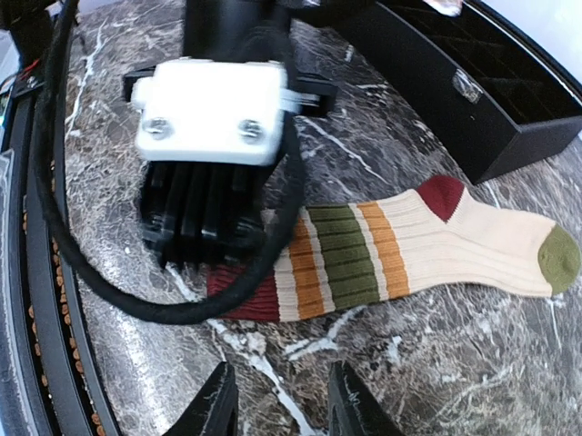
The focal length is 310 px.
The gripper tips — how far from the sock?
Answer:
5.1 inches
